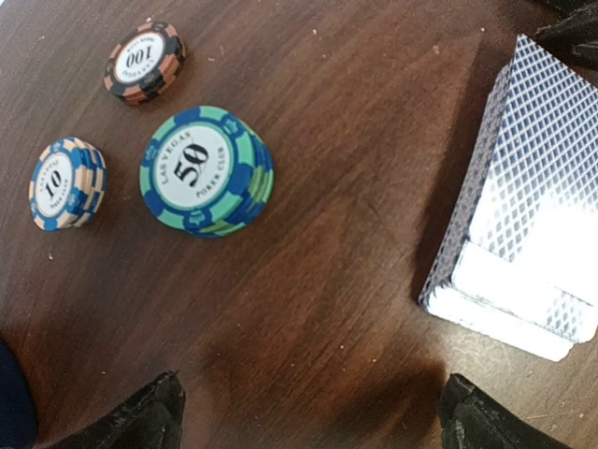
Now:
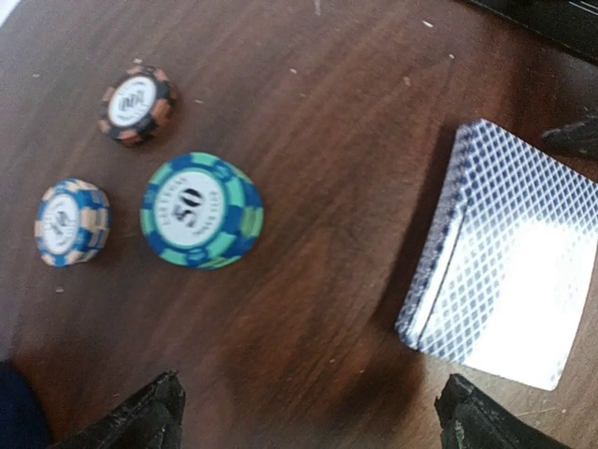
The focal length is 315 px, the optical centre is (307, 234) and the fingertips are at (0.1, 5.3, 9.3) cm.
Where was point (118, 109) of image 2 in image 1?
[124, 66]
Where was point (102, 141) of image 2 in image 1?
[105, 100]
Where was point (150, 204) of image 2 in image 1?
[150, 161]
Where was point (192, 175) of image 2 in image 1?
[198, 130]
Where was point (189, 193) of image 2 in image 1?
[193, 149]
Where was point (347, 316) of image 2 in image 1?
[362, 297]
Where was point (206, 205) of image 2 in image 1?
[210, 162]
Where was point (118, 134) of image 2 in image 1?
[122, 91]
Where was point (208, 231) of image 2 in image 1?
[212, 191]
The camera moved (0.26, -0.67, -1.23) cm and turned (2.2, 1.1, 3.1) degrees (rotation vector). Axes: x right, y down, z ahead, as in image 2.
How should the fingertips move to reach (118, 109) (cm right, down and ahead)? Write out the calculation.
Same point in image 1: (124, 66)
Lens distortion: too large to triangulate
Depth by eye ~ 12.4 cm
Right of the camera ~ -9.0 cm
Down from the camera ~ -5.9 cm
From the fingertips = (right, down, depth) - fingertips = (-9.0, -5.9, 12.4) - (0.1, 5.3, 9.3) = (-9.1, -11.2, 3.1) cm
Between the fingers? no
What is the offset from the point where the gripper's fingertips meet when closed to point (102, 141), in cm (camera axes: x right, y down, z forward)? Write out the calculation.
Same point in image 1: (105, 100)
Lens distortion: too large to triangulate
Depth by eye ~ 13.5 cm
Right of the camera ~ -10.6 cm
Down from the camera ~ -4.8 cm
From the fingertips = (right, down, depth) - fingertips = (-10.6, -4.8, 13.5) - (0.1, 5.3, 9.3) = (-10.7, -10.1, 4.2) cm
Between the fingers? no
